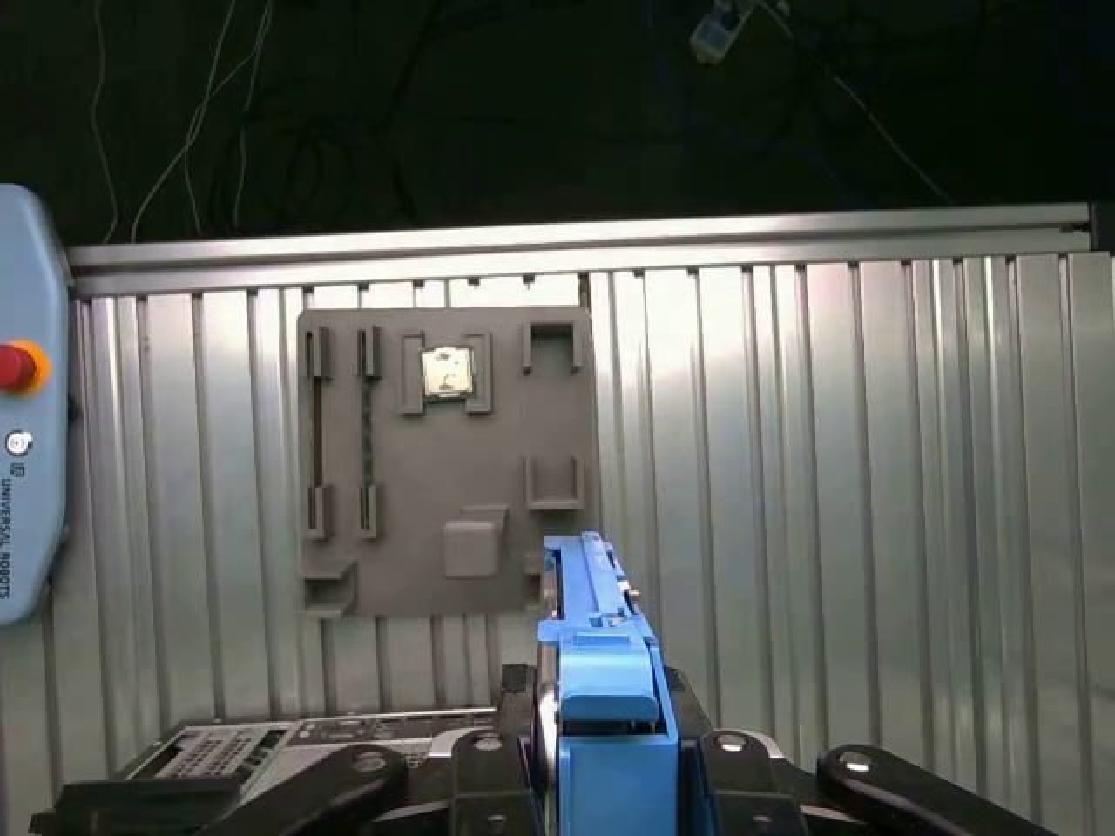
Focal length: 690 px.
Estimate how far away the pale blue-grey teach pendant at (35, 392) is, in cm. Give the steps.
True span ≈ 27.8 cm
Endpoints: (35, 195), (35, 608)
Span in the image = 608 - 195 = 413 px
Depth = focal length * true span / span in the image = 690 * 27.8 / 413 = 46.4 cm
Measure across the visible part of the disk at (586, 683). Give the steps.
True span ≈ 2.5 cm
Endpoints: (537, 683), (668, 683)
Span in the image = 668 - 537 = 131 px
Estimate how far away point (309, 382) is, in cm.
47.8
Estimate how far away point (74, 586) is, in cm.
49.1
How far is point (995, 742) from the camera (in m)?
0.51
